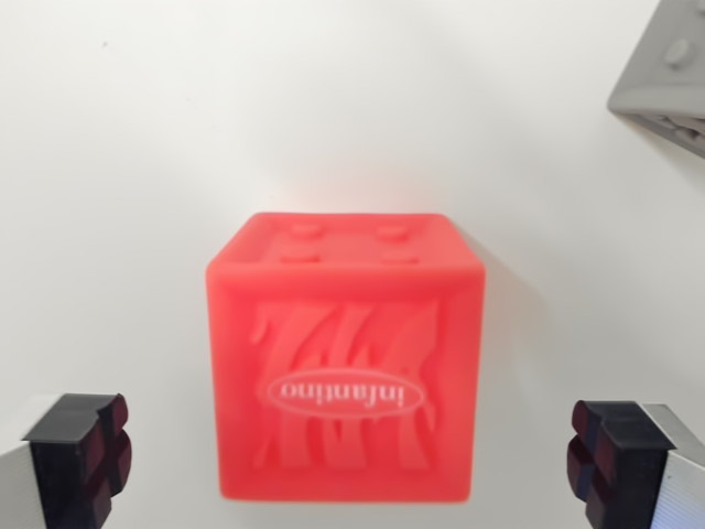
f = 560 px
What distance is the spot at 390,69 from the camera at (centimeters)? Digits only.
14.6

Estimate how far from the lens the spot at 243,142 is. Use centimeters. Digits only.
15.2

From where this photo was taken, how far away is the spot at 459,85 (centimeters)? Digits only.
14.8

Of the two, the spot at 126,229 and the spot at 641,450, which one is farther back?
spot at 126,229

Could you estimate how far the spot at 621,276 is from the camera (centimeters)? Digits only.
16.2

